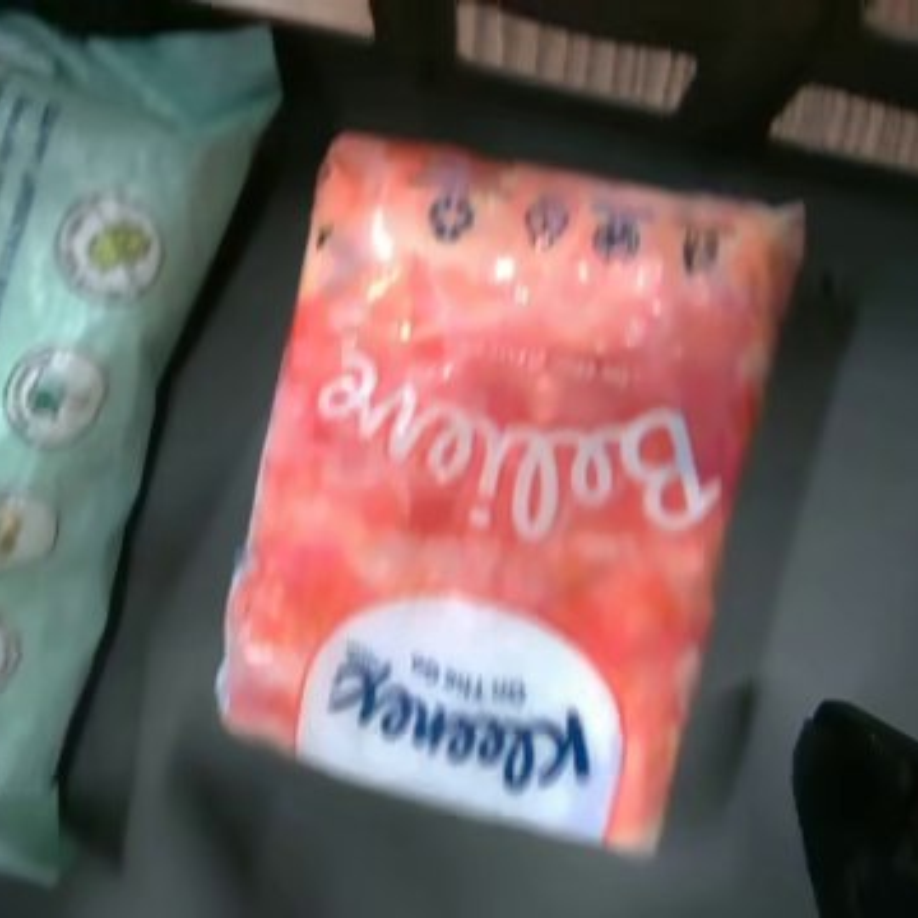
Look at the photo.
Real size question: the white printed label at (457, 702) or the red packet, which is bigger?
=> the red packet
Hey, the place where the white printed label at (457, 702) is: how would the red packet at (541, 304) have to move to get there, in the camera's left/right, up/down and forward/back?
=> left 8 mm, down 42 mm and forward 5 mm
